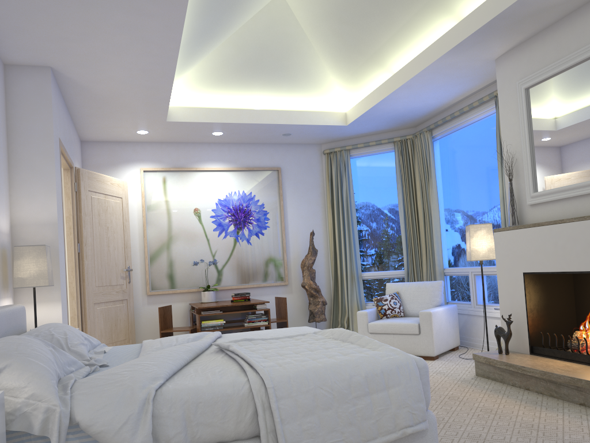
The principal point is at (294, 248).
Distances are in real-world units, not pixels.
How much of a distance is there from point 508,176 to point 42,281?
3.50 metres

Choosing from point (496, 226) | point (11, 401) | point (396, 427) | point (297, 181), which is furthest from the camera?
point (297, 181)

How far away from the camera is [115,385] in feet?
6.03

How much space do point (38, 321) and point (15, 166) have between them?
3.61 feet

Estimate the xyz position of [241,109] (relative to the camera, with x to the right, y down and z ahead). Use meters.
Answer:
(-0.57, -1.48, 5.43)

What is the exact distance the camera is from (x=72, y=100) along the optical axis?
14.5 ft

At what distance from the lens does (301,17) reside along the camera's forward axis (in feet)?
15.7

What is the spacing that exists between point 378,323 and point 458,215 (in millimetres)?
1507

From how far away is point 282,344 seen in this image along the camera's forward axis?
250cm

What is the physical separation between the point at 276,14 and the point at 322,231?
8.81 ft

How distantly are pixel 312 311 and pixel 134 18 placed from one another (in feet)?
12.7

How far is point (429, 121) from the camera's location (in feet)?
18.9

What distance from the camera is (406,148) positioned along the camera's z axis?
605cm

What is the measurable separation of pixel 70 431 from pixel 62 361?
0.44 m

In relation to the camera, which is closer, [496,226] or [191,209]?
[496,226]

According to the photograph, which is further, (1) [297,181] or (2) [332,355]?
(1) [297,181]

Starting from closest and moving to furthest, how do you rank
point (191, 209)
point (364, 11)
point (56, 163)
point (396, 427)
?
1. point (396, 427)
2. point (56, 163)
3. point (364, 11)
4. point (191, 209)

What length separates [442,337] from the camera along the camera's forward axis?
4.81 metres

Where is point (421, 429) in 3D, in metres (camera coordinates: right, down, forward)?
(0.51, 0.72, 2.04)

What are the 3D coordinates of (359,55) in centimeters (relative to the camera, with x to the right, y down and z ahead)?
(62, -185, 490)

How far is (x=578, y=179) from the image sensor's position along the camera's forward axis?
3.41 metres

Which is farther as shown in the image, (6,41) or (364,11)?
(364,11)

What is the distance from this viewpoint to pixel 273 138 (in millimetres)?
6146
